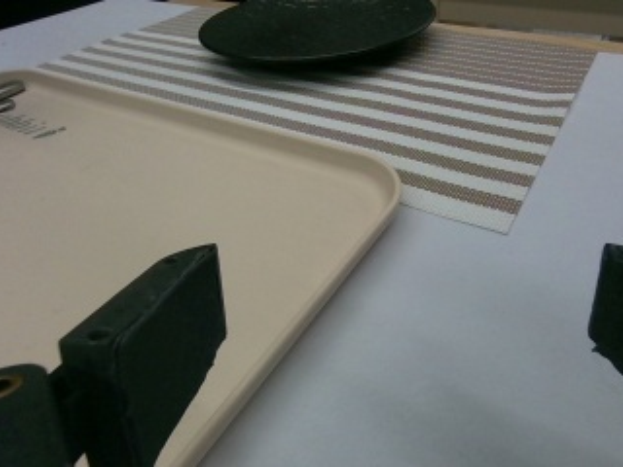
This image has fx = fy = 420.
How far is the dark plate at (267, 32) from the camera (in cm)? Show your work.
Real span ≈ 18.9 cm
Edges: (199, 32), (419, 32)
Span in pixels = 419 - 199 = 220 px
Distance from the camera = focal length × real span / span in pixels = 420 × 18.9 / 220 = 36.1 cm
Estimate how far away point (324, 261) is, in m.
0.178
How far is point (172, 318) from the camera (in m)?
0.071
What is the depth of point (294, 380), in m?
0.141
